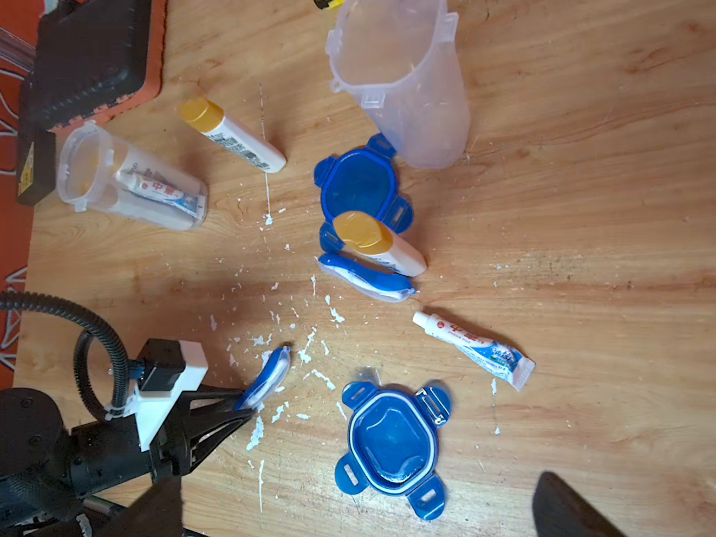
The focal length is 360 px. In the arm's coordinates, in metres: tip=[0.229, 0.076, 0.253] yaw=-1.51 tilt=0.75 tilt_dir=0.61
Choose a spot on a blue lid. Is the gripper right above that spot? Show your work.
Blue lid: pixel (357, 180)
Where the gripper would land: (483, 394)
Offset right in the picture ≈ -0.116 m
Offset up in the picture ≈ 0.197 m
Picture right, in the arm's axes = (cos(yaw), sin(yaw)) = (cos(-1.51), sin(-1.51)) = (0.061, -0.998)
Picture up, in the arm's axes = (-sin(yaw), cos(yaw)) = (0.998, 0.061)
Move = offset right · picture right + offset up · picture up = -0.116 · (0.061, -0.998) + 0.197 · (0.998, 0.061) = (0.190, 0.128) m
Goal = tip + move = (0.229, 0.076) + (0.190, 0.128) = (0.419, 0.204) m
Distance to move = √(0.190² + 0.128²) = 0.229 m
Lined up (within 0.02 m)? 0.229 ≥ 0.02, so no
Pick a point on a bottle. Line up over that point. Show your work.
Bottle: pixel (199, 110)
Where the gripper would land: (483, 394)
Offset right in the picture ≈ -0.223 m
Offset up in the picture ≈ 0.234 m
Picture right, in the arm's axes = (cos(yaw), sin(yaw)) = (cos(-1.51), sin(-1.51)) = (0.061, -0.998)
Picture up, in the arm's axes = (-sin(yaw), cos(yaw)) = (0.998, 0.061)
Move = offset right · picture right + offset up · picture up = -0.223 · (0.061, -0.998) + 0.234 · (0.998, 0.061) = (0.220, 0.237) m
Goal = tip + move = (0.229, 0.076) + (0.220, 0.237) = (0.449, 0.313) m
Distance to move = √(0.220² + 0.237²) = 0.323 m
Lined up before moving (within 0.02 m)? 0.323 ≥ 0.02, so no
